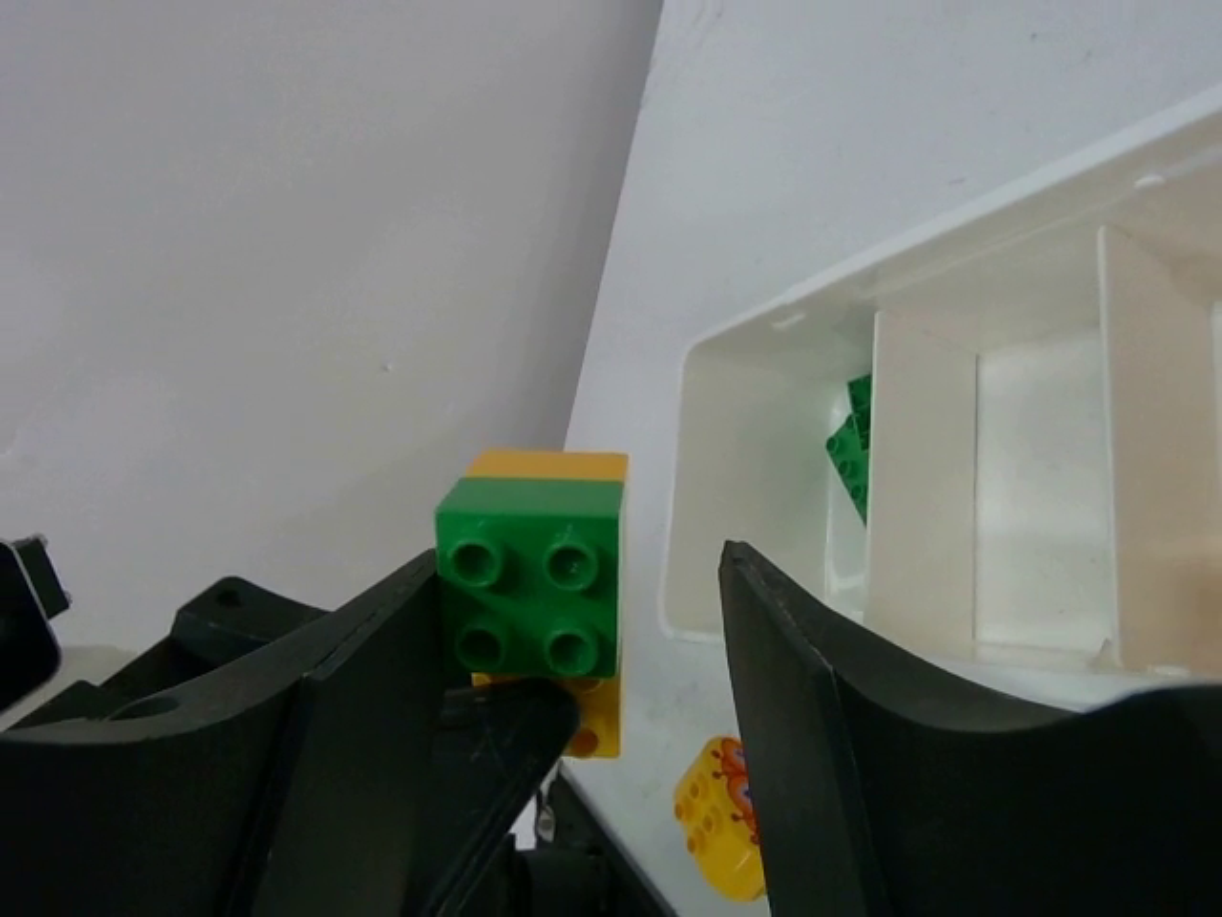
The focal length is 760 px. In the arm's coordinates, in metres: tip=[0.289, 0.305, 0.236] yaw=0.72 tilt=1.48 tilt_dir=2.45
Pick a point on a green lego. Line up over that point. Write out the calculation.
Green lego: at (527, 549)
Where the gripper would land: (1171, 672)
Error right in the image ≈ 0.012 m, ignoring height (the point only appears left of the landing spot because of the viewpoint)
Error up in the image ≈ -0.006 m, ignoring height (the point only appears above the landing spot because of the viewpoint)
Image right, in the arm's axes = (cos(yaw), sin(yaw)) = (cos(0.72), sin(0.72)) = (0.752, 0.659)
Image up, in the arm's axes = (-sin(yaw), cos(yaw)) = (-0.659, 0.752)
Move = error right × image right + error up × image up = 0.012 × (0.752, 0.659) + (-0.006) × (-0.659, 0.752) = (0.013, 0.003) m
Goal = tip + move = (0.289, 0.305) + (0.013, 0.003) = (0.302, 0.308) m
Distance to move = √(0.013² + 0.003²) = 0.013 m
Already lined up (within 0.02 m)? 0.013 < 0.02, so yes
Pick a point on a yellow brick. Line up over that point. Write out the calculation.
Yellow brick: at (499, 463)
Where the gripper would land: (1171, 672)
Error right in the image ≈ -0.005 m
Error up in the image ≈ 0.020 m
Image right, in the arm's axes = (cos(yaw), sin(yaw)) = (cos(0.72), sin(0.72)) = (0.752, 0.659)
Image up, in the arm's axes = (-sin(yaw), cos(yaw)) = (-0.659, 0.752)
Move = error right × image right + error up × image up = -0.005 × (0.752, 0.659) + 0.020 × (-0.659, 0.752) = (-0.017, 0.012) m
Goal = tip + move = (0.289, 0.305) + (-0.017, 0.012) = (0.272, 0.317) m
Distance to move = √((-0.017)² + 0.012²) = 0.021 m
Already lined up (within 0.02 m)? 0.021 ≥ 0.02, so no
